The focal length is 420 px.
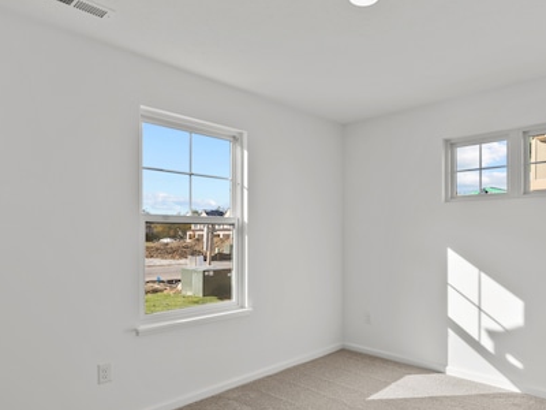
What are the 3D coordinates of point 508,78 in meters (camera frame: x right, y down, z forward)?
(1.90, -1.02, 3.27)

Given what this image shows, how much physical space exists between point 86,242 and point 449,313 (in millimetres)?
3032

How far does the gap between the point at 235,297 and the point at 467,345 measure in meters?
2.12

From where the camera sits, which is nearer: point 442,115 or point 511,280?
point 511,280

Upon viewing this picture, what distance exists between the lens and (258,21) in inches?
103

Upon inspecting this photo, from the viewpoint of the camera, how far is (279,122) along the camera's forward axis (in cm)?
414

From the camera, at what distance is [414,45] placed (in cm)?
279

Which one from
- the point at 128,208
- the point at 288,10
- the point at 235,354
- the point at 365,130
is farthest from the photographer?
the point at 365,130

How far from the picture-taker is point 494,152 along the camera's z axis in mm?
3568

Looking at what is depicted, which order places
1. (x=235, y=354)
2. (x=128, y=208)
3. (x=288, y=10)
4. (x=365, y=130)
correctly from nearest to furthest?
(x=288, y=10), (x=128, y=208), (x=235, y=354), (x=365, y=130)

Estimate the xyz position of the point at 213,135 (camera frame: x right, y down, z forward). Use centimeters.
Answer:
(-48, -58, 373)

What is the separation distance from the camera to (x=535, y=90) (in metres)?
3.24

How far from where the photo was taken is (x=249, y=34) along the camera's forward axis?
2784 mm

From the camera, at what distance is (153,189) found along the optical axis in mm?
3298

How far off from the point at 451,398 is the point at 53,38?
3.72 metres

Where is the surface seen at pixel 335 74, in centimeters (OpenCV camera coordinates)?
(50, -101, 334)

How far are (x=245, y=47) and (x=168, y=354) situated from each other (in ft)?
7.44

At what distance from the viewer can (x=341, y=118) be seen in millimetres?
4548

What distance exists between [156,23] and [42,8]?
59 cm

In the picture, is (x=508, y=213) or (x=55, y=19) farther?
(x=508, y=213)

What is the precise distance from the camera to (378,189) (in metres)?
4.39

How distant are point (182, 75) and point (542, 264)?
3186mm
